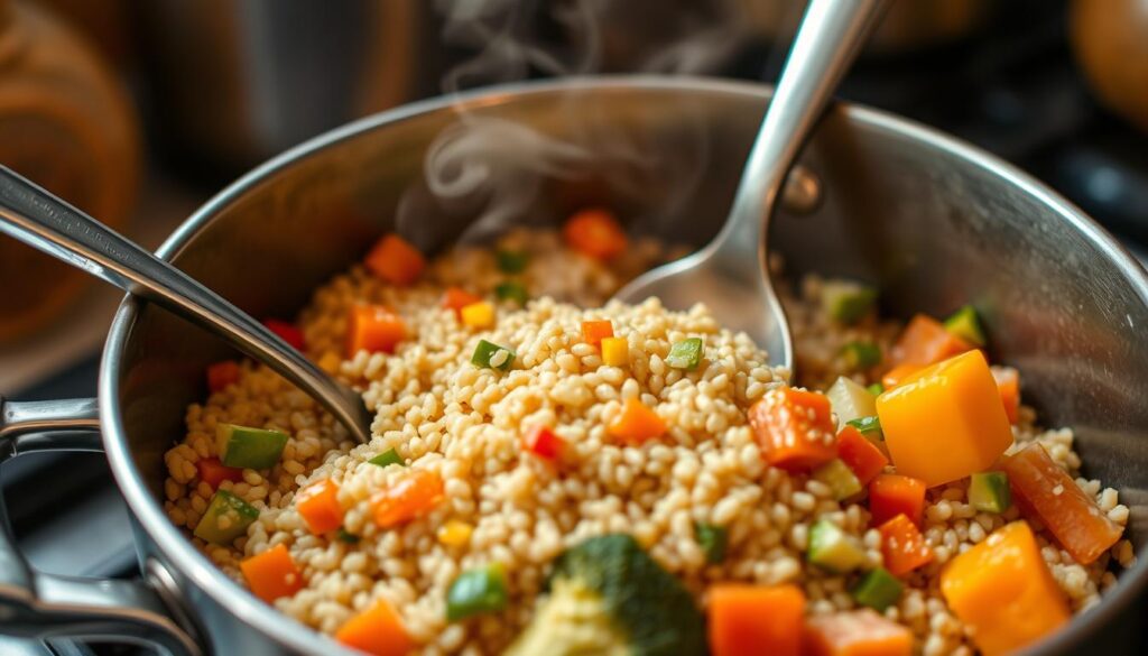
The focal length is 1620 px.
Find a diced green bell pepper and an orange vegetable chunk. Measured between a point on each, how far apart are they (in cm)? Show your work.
Diced green bell pepper: at (248, 446), depth ≈ 37.1 cm
Orange vegetable chunk: at (945, 421), depth ≈ 35.8 cm
Difference in the image plane ≈ 15.7 cm
Depth difference = 37.1 - 35.8 = 1.3 cm
Distance = √(difference in the image plane² + depth difference²) = √(15.7² + 1.3²) = 15.8 cm
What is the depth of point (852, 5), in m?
0.41
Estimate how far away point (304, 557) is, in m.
0.34
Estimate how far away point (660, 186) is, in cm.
46.5
